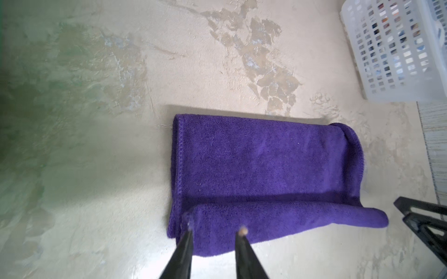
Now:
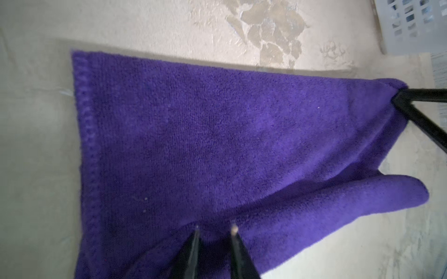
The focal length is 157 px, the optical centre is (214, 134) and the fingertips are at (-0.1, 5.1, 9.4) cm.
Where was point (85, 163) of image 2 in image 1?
[177, 164]
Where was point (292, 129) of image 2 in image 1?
[280, 155]
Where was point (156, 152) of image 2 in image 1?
[205, 161]
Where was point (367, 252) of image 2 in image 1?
[346, 251]
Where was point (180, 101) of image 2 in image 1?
[218, 135]
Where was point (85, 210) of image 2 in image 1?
[176, 186]
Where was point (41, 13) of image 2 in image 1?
[165, 91]
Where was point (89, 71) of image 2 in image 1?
[183, 123]
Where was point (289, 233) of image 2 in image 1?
[281, 220]
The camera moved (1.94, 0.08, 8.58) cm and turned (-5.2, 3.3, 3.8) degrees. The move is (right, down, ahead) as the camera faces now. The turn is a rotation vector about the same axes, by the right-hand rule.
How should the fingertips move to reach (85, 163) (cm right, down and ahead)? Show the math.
Same point in image 1: (177, 164)
Lens distortion: small
Corrected for the turn = (177, 164) rotated by (5.2, -3.3, -3.8) degrees = (170, 152)
Disparity in x = 170 − 85 = 85 px
Pixels from centre = 170 − 214 = -44 px
Depth = (focal length × move right − pixels from centre × move ahead) / disparity = (157 × 1.94 − (-44) × 8.58) / 85 = (304.58 − (-377.52)) / 85 = 682.1 / 85 = 8.0 cm
Right of the camera = (x − centre x) × depth / focal length = (85 − 214) × 8.0 / 157 = -6.6 cm
Down from the camera = (y − centre y) × depth / focal length = (163 − 134) × 8.0 / 157 = 1.5 cm
From the fingertips = (right, down, depth) − fingertips = (-6.6, 1.5, 8.0) − (-0.1, 5.1, 9.4) = (-6.5, -3.6, -1.4) cm
Would the fingertips close on that exact spot? no
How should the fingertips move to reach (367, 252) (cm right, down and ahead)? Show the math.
Same point in image 1: (346, 251)
Lens distortion: small
Corrected for the turn = (346, 251) rotated by (5.2, -3.3, -3.8) degrees = (331, 218)
Disparity in x = 331 − 367 = -36 px
Pixels from centre = 331 − 214 = 117 px
Depth = (focal length × move right − pixels from centre × move ahead) / disparity = (157 × 1.94 − 117 × 8.58) / (-36) = (304.58 − 1003.86) / (-36) = -699.28 / (-36) = 19.4 cm
Right of the camera ≈ 19.0 cm
Down from the camera ≈ 13.7 cm
From the fingertips = (right, down, depth) − fingertips = (19.0, 13.7, 19.4) − (-0.1, 5.1, 9.4) = (19.1, 8.6, 10.0) cm
Would the fingertips close on that exact spot? no
